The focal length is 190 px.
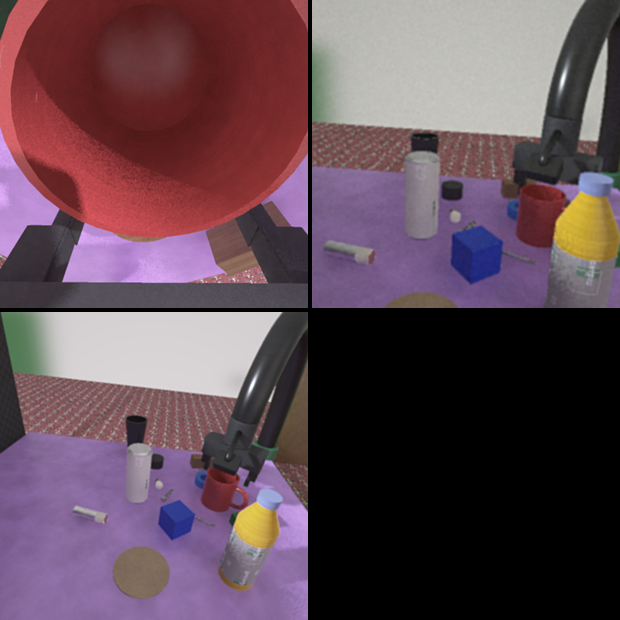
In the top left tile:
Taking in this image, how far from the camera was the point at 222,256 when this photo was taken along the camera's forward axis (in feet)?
0.56

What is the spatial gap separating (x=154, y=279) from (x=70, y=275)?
0.352 feet

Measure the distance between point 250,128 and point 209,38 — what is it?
51 mm

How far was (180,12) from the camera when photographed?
93 millimetres

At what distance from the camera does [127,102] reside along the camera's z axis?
4.54 inches

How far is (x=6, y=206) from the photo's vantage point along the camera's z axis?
16.3 cm

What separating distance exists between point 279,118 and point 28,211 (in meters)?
0.20

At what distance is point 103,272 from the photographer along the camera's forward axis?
0.775 ft

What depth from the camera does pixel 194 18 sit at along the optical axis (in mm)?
86

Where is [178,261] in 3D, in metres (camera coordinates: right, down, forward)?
(0.029, 0.129, 0.230)

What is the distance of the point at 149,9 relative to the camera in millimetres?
91

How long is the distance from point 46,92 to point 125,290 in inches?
2.57

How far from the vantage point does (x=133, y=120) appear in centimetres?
12.2

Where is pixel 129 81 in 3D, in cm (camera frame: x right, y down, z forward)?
(-1.4, -4.2, 10.9)

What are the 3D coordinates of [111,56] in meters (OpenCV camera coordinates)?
(-0.023, -0.052, 0.101)

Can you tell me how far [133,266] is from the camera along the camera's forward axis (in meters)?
0.23
